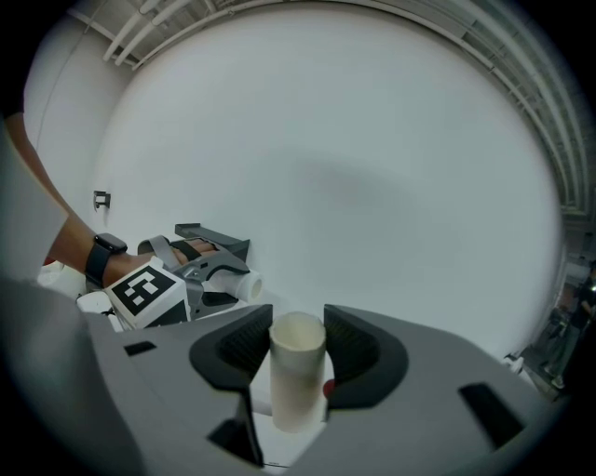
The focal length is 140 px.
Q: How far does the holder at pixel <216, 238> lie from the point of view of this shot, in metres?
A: 0.280
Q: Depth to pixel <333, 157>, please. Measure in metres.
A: 0.287
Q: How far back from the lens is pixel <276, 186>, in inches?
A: 12.1
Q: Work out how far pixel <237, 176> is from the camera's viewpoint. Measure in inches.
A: 12.5
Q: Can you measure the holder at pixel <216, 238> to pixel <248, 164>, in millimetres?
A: 193
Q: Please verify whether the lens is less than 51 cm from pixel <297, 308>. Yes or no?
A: yes
